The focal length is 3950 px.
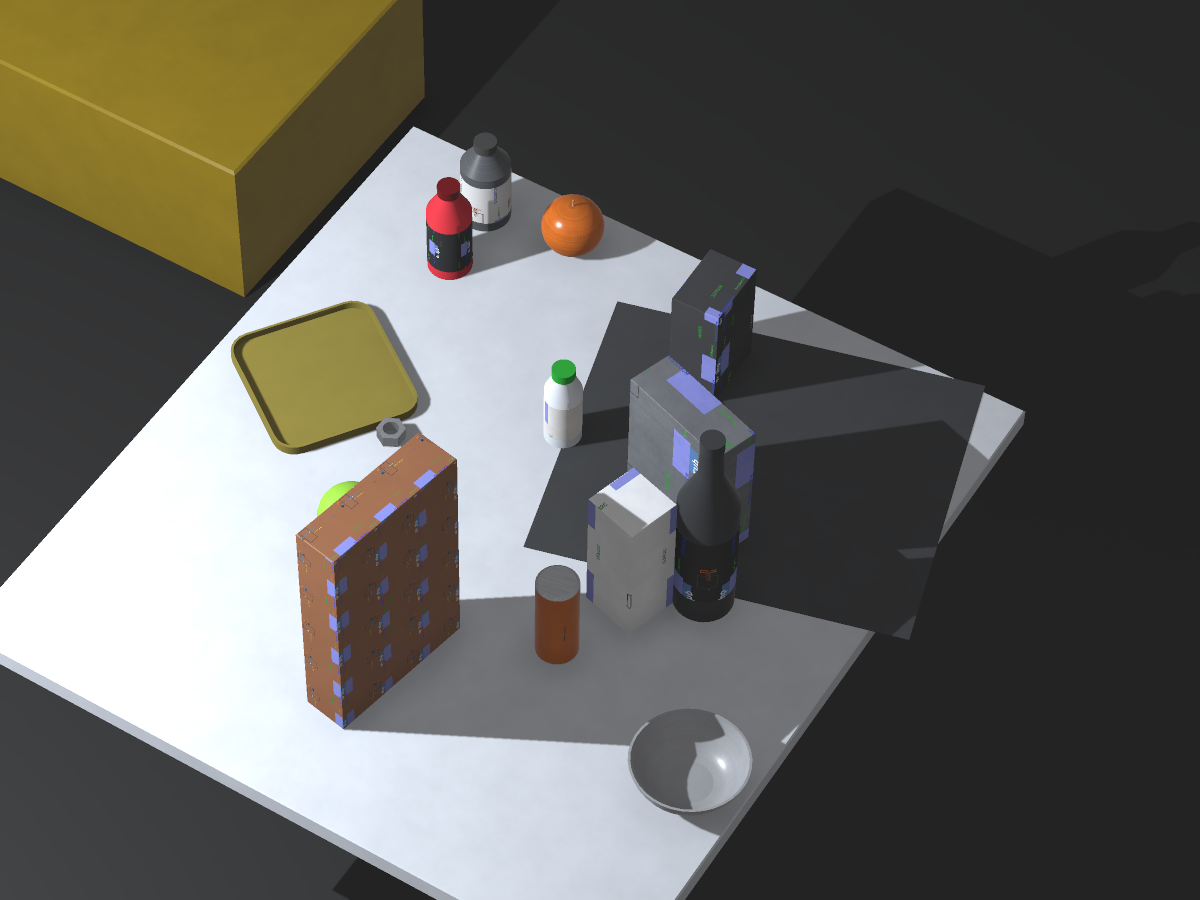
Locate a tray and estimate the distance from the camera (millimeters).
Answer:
(323, 377), 4966 millimeters

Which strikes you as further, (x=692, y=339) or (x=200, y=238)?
(x=200, y=238)

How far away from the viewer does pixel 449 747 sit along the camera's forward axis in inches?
181.84

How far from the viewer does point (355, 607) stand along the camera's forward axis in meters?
4.48

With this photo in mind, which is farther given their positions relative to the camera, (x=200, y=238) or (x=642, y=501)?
(x=200, y=238)

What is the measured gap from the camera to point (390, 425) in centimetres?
491.0

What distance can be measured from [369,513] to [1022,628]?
1.38 meters

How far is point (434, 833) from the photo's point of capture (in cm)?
454.3

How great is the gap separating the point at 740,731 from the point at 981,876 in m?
0.79

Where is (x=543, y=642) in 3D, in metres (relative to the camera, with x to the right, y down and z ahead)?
(-0.067, 0.227, 4.665)

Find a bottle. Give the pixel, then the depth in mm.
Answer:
(449, 231), 5003 mm

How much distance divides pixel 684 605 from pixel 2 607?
81.8 centimetres

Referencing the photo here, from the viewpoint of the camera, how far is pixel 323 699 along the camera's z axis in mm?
4620

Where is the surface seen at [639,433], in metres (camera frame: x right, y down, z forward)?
(0.048, -0.020, 4.769)

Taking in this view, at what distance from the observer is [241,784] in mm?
4588

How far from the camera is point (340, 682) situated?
4558 mm

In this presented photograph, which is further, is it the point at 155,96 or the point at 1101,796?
the point at 155,96

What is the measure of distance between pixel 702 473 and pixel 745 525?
0.25 m

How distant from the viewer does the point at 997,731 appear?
5.39 m
